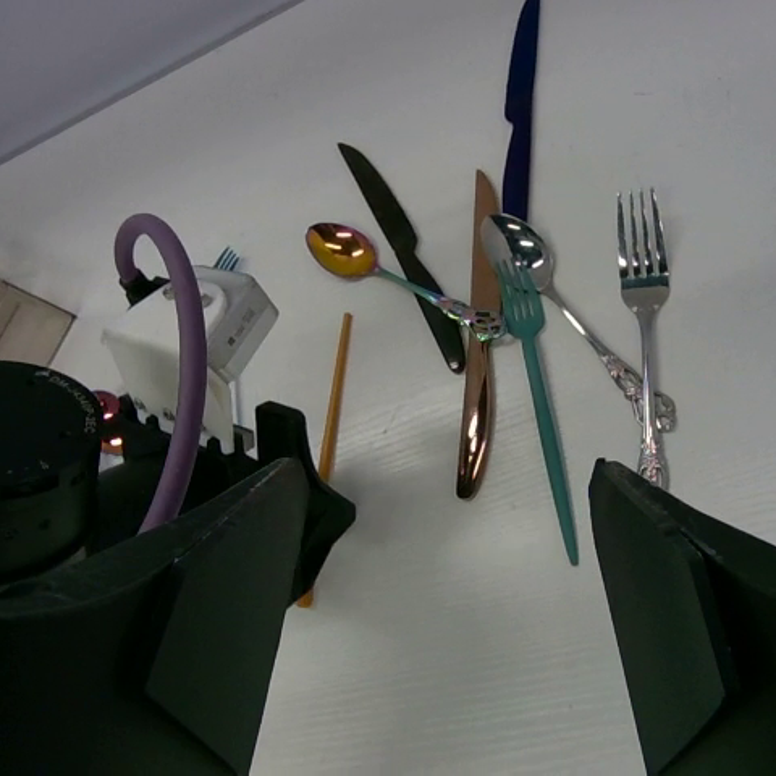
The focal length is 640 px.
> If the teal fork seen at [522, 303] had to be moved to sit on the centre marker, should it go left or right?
left
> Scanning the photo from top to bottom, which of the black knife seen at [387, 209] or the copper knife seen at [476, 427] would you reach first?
the black knife
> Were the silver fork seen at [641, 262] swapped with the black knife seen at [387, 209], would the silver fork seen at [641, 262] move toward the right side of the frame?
no
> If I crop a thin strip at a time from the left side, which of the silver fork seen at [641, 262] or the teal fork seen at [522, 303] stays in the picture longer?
the silver fork
